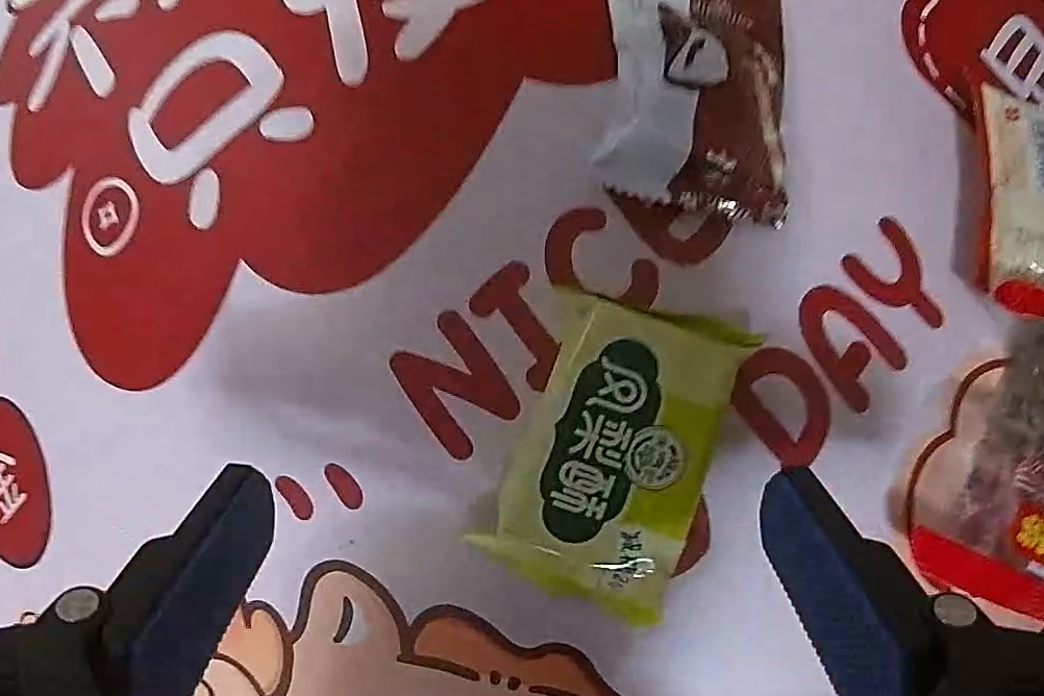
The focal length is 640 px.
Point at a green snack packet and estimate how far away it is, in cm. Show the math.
Pixel: (597, 501)
Edge pixels: (533, 417), (702, 481)
Apparent size = √((702 − 533)² + (481 − 417)²) = 181 px
Real size ≈ 4.0 cm
Depth = focal length × real size ÷ apparent size = 640 × 4.0 ÷ 181 = 14.1 cm
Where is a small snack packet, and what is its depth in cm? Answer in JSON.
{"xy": [696, 35], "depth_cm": 15.5}
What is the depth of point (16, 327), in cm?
18.7
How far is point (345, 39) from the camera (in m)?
0.189
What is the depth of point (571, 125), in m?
0.171
